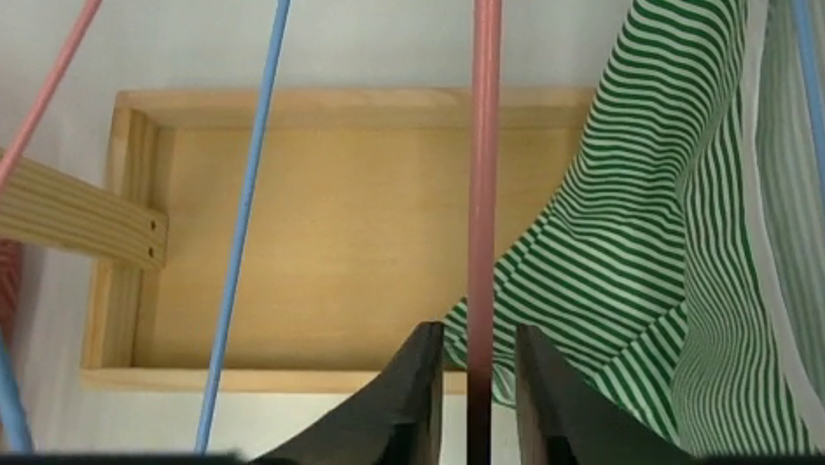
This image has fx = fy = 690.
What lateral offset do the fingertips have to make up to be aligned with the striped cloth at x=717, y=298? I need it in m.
0.111 metres right, roughly.

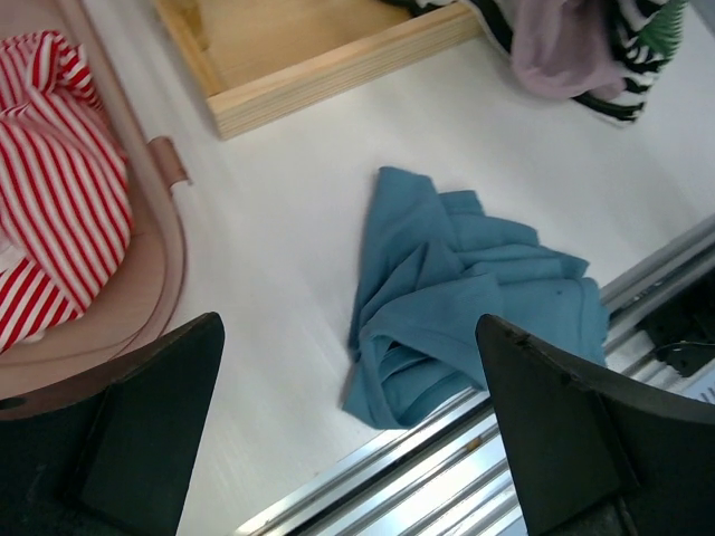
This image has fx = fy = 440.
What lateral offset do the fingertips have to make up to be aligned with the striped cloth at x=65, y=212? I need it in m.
0.209 metres left, roughly.

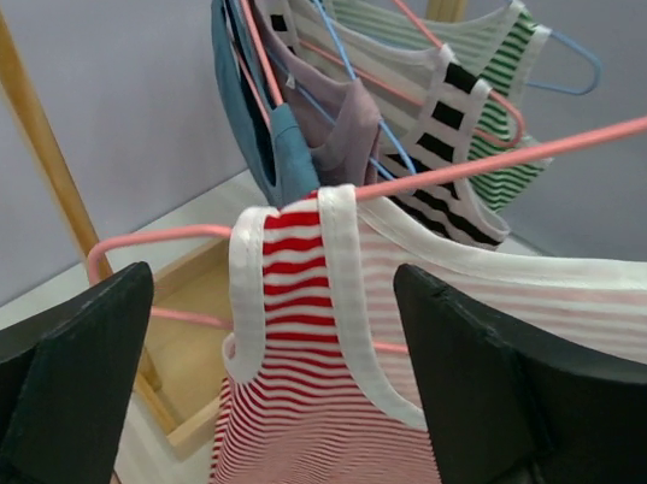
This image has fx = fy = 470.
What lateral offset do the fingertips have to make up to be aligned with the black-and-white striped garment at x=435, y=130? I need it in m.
0.139 metres right, roughly.

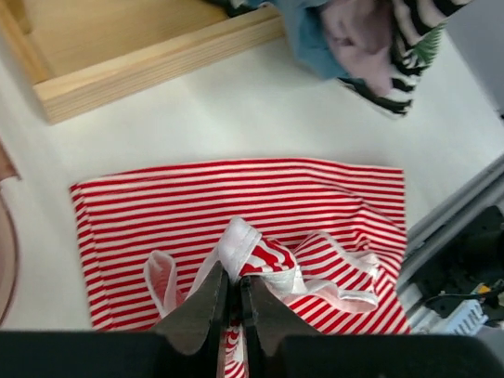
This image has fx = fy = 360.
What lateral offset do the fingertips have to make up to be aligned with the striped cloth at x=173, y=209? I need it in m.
0.072 metres left, roughly.

